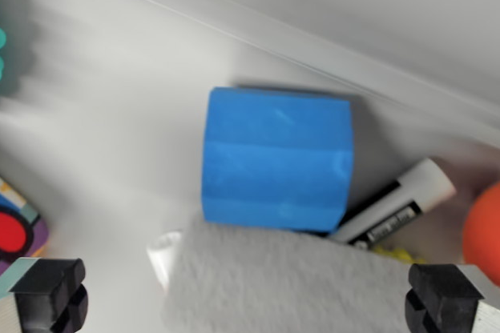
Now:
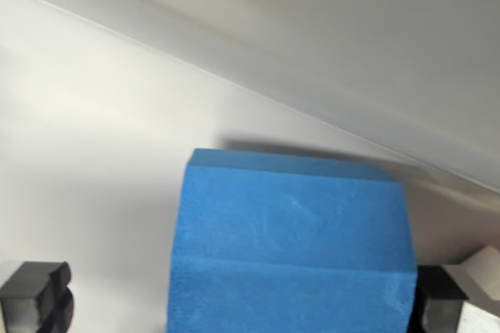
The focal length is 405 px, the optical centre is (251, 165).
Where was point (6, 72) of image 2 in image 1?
[82, 37]
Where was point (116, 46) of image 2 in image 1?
[159, 16]
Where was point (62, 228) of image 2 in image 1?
[121, 150]
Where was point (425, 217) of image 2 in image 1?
[379, 135]
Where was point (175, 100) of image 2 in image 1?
[200, 54]
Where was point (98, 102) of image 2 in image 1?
[147, 57]
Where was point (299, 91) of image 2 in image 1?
[287, 45]
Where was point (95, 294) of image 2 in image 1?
[145, 199]
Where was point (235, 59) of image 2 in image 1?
[241, 23]
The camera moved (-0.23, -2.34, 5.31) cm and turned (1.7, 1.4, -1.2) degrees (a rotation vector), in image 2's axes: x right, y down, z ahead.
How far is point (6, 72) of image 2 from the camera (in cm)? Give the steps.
In image 1: (82, 37)
Lens distortion: small
Corrected for the turn = (82, 37) rotated by (-1.7, -1.4, 1.2) degrees = (74, 45)
Parallax in x = 74 - 6 = 68 px
Pixels from centre = 74 - 251 = -177 px
Depth = (focal length * move right - pixels from centre * move ahead) / parallax = (405 * (-0.23) - (-177) * 5.31) / 68 = (-93.15 - (-939.87)) / 68 = 846.72 / 68 = 12.5 cm
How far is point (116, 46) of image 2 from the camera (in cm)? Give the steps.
In image 1: (159, 16)
Lens distortion: small
Corrected for the turn = (159, 16) rotated by (-1.7, -1.4, 1.2) degrees = (153, 27)
Parallax in x = 153 - 116 = 37 px
Pixels from centre = 153 - 251 = -98 px
Depth = (focal length * move right - pixels from centre * move ahead) / parallax = (405 * (-0.23) - (-98) * 5.31) / 37 = (-93.15 - (-520.38)) / 37 = 427.23 / 37 = 11.5 cm
